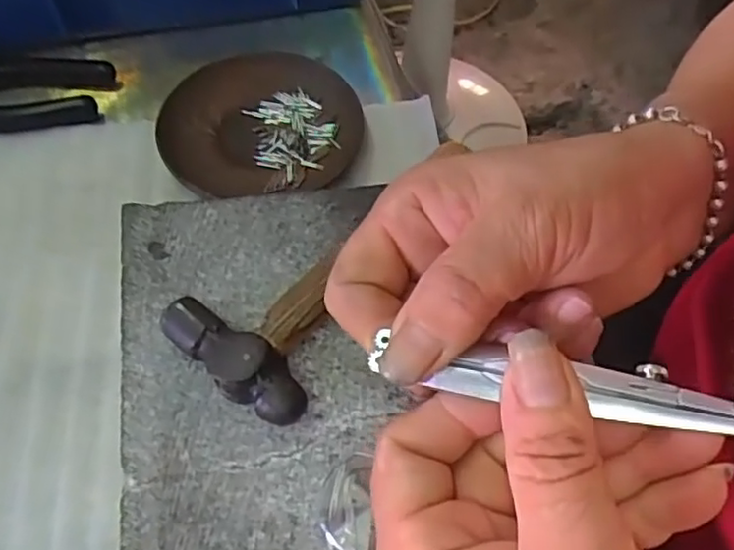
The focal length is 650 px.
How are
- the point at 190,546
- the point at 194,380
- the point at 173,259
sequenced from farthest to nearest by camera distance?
the point at 173,259, the point at 194,380, the point at 190,546

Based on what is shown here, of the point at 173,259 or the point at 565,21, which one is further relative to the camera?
the point at 565,21

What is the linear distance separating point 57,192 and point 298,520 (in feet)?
0.820

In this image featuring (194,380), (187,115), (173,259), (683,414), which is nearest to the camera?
(683,414)

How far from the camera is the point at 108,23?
41.9 cm

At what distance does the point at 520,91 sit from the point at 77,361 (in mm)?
1072

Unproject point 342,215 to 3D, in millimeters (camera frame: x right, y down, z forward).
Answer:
(-11, -27, 299)

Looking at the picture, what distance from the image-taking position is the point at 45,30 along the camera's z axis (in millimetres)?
416

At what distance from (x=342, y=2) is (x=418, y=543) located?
39.5cm

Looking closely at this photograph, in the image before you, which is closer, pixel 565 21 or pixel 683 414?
pixel 683 414

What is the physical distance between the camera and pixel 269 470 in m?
0.237

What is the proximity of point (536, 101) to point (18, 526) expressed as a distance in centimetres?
111.8

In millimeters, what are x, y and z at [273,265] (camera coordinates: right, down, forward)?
(-40, -4, 283)

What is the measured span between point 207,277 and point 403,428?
0.132m

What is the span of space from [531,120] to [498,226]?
108.6cm

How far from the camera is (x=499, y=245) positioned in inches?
6.91

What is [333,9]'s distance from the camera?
457 mm

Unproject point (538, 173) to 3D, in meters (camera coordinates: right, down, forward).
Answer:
(0.049, -0.029, 0.187)

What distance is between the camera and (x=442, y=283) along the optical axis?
17.2 centimetres

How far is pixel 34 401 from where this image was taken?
0.995 ft

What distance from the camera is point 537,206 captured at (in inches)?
7.00

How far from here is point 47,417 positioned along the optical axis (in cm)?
30.0

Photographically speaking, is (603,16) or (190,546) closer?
(190,546)
